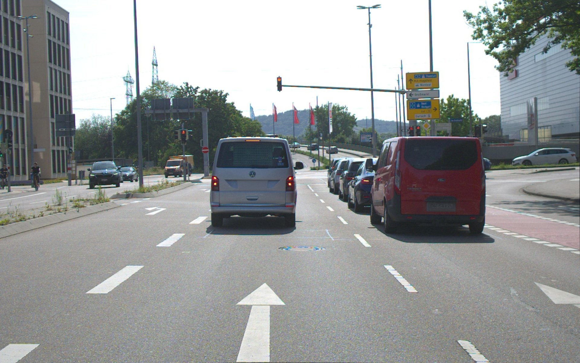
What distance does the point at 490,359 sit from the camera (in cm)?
792

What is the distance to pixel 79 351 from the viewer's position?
8.05 m

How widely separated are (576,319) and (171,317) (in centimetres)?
384

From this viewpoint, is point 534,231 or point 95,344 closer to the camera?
point 95,344

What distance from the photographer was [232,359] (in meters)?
7.83

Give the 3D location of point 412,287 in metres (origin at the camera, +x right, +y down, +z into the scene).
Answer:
(1.46, 1.27, 12.13)

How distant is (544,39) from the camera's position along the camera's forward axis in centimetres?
4310

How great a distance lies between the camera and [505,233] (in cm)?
2060

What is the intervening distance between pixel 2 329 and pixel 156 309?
5.71ft

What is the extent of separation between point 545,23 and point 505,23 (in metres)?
3.07

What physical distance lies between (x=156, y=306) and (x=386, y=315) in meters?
2.36

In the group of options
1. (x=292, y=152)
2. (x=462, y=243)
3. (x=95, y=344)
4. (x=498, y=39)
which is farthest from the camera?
(x=498, y=39)

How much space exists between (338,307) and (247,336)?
6.62ft

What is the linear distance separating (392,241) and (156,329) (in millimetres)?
9943

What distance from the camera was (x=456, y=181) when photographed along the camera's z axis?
2033 cm

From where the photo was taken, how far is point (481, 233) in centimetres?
2070

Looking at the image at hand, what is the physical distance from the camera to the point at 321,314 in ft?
33.2

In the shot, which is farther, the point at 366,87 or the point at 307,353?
the point at 366,87

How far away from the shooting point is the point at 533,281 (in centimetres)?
1272

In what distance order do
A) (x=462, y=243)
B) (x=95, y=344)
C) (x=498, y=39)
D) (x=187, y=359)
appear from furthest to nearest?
(x=498, y=39) > (x=462, y=243) > (x=95, y=344) > (x=187, y=359)

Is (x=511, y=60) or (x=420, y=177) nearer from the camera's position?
(x=420, y=177)

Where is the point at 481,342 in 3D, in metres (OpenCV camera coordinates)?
(1.58, 1.34, 8.50)

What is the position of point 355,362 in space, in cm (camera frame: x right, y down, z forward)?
(50, 136, 771)
